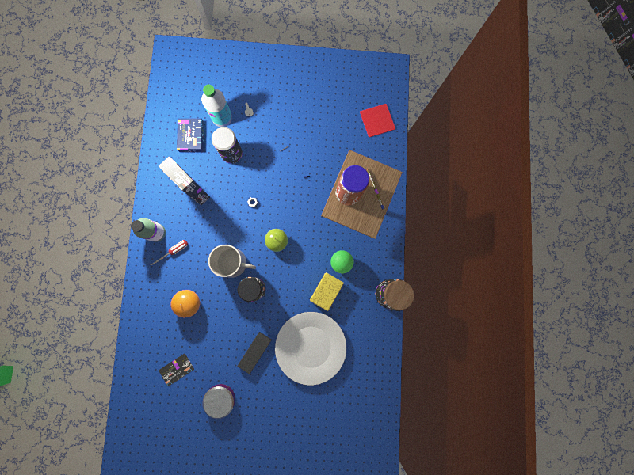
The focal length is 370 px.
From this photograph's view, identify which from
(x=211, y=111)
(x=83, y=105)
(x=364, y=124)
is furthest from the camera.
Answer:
(x=83, y=105)

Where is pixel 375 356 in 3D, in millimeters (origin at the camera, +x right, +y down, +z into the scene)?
(170, 347, 1063)

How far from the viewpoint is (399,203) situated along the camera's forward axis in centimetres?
112.4

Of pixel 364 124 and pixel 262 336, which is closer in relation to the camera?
pixel 262 336

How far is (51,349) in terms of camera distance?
1.902 meters

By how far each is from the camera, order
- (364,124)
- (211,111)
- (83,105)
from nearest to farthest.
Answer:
(211,111), (364,124), (83,105)

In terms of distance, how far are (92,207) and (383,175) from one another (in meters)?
1.737

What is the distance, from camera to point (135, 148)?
205.4cm

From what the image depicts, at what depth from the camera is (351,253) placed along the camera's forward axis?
1.098m

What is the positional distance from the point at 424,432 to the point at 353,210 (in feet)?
2.967

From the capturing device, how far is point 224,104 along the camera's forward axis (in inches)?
40.67

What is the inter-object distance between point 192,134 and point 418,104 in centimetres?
151.4

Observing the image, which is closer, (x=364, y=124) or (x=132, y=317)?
(x=132, y=317)

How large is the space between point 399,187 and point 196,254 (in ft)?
2.123

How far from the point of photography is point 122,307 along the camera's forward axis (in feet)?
3.453

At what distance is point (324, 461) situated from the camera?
3.352 ft

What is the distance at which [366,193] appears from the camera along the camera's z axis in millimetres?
989

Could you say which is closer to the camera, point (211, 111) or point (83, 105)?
point (211, 111)

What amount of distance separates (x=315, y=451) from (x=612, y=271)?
2.027 metres

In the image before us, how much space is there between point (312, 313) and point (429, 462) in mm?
717

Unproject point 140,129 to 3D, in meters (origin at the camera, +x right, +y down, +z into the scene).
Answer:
(-0.999, -0.613, 2.069)

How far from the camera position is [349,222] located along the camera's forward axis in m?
0.977

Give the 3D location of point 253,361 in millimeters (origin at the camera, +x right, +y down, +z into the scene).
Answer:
(-179, 349, 1027)
